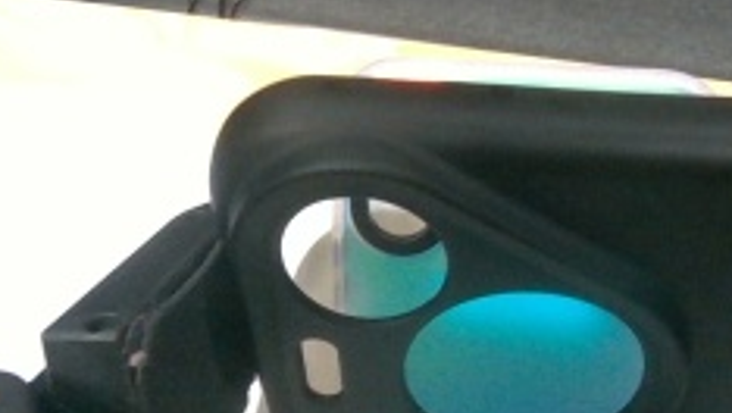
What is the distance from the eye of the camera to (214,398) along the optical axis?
8.5 cm

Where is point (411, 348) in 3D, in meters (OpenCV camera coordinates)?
(0.006, 0.017, 0.081)

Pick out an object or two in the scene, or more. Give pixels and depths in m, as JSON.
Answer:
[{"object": "black phone case", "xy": [592, 339], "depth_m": 0.077}]

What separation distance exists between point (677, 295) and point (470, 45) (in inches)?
48.90

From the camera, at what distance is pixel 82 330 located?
0.072 metres

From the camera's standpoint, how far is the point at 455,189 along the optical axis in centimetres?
6.9

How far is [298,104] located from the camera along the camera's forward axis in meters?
0.072

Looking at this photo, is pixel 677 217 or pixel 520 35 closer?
pixel 677 217

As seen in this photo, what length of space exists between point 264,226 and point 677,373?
0.050 m

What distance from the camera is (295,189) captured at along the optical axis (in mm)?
72

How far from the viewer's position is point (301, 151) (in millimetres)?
71

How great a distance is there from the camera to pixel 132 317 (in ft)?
0.238

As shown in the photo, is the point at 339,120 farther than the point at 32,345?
No

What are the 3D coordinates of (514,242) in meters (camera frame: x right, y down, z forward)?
(0.016, 0.004, 0.069)

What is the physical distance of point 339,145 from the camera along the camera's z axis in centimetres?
7.0

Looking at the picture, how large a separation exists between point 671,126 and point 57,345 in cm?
6.4

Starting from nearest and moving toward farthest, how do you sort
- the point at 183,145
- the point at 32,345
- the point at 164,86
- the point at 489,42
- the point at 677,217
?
the point at 677,217
the point at 32,345
the point at 183,145
the point at 164,86
the point at 489,42
